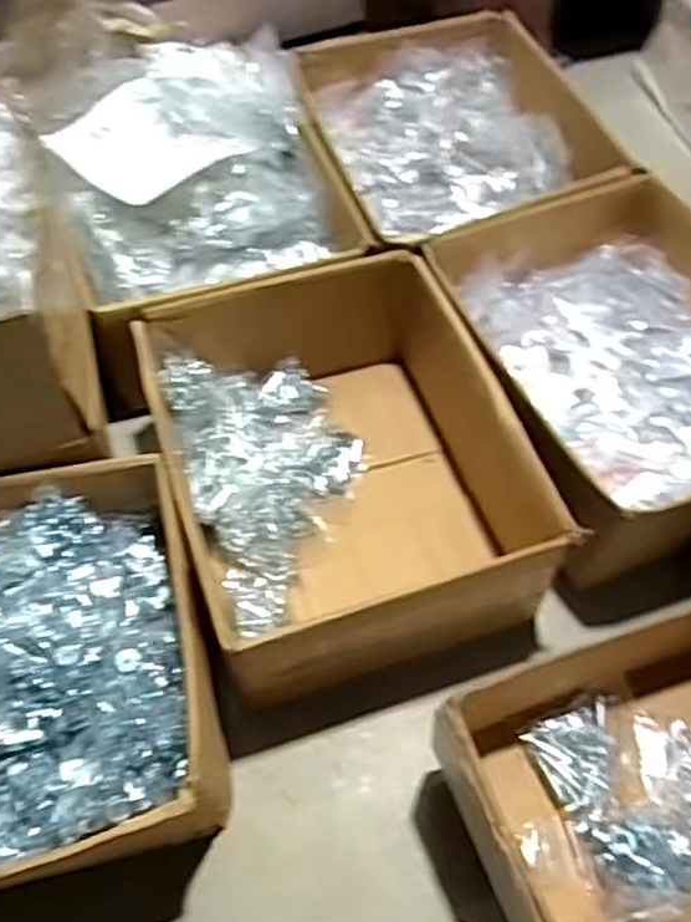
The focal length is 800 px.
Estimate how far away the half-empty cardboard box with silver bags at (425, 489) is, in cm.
66.1
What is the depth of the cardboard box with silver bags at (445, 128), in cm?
87.2
